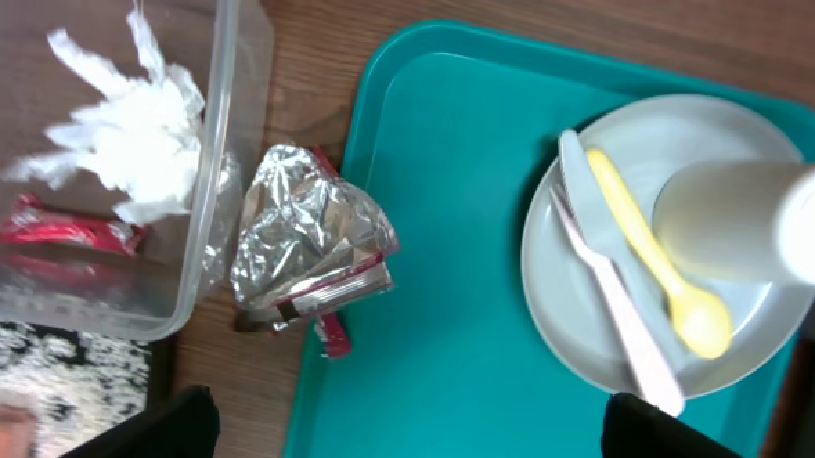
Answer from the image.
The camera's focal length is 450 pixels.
Suppose the white tissue at <127, 139> is moved to where the silver foil wrapper at <318, 237> now sits. Which way does it go in the image, left or right?
A: left
B: right
Answer:
B
The white tissue at <127, 139> would fall on which page of a book spread, right or left, if the image is printed as-is?
A: left
B: right
Answer:
A
